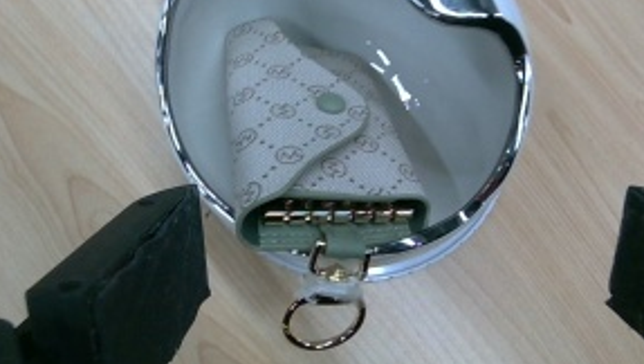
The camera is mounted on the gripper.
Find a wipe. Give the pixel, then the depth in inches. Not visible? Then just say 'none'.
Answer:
none
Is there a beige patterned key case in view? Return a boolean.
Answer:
True
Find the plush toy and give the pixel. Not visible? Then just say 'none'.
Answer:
none
